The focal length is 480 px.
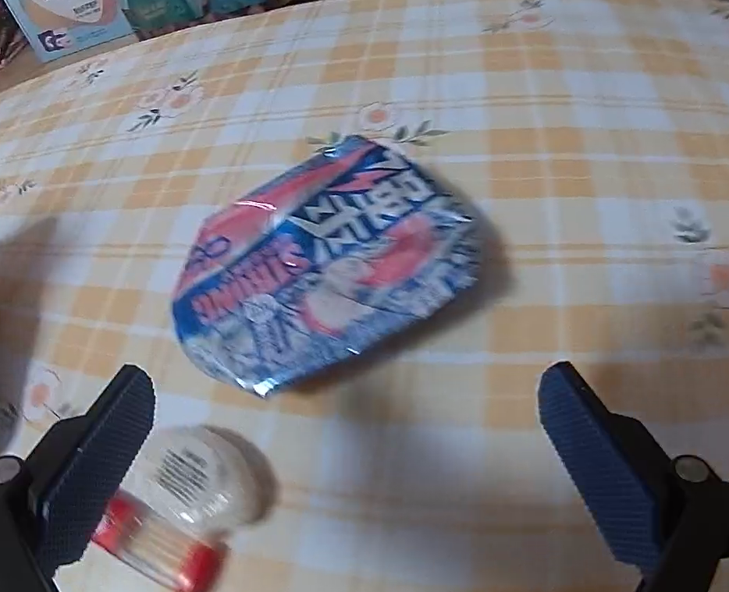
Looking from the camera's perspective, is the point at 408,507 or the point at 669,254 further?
the point at 669,254

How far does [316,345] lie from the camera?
0.531ft

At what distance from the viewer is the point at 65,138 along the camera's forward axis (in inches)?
13.20

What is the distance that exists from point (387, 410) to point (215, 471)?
0.211ft

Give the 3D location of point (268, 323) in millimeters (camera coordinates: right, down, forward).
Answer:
(-34, 10, 172)

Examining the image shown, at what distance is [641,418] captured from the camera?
145mm

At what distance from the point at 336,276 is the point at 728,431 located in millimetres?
160

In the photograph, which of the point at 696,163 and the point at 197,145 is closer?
the point at 696,163

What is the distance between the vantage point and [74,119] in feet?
1.155

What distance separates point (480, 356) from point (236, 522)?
0.105 metres

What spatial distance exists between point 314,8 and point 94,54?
375 millimetres

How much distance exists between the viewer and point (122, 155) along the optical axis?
0.295 m

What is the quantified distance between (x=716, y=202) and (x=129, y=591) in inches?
11.88

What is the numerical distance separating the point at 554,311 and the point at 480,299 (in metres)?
0.030

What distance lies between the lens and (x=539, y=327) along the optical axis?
173 mm

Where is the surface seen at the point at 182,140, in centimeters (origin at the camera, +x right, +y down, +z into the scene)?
(-11.9, -10.0, 28.6)

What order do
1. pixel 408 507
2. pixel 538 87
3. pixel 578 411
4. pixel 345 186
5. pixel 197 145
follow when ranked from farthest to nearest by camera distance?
1. pixel 197 145
2. pixel 538 87
3. pixel 345 186
4. pixel 408 507
5. pixel 578 411

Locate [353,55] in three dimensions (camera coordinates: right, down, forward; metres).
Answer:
(-0.007, -0.162, 0.298)

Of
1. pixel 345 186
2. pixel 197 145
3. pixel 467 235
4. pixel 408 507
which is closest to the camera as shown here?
pixel 408 507

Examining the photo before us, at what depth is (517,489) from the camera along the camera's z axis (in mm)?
144

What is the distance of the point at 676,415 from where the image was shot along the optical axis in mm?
142

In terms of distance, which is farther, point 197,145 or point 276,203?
point 197,145

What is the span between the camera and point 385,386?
0.570 feet
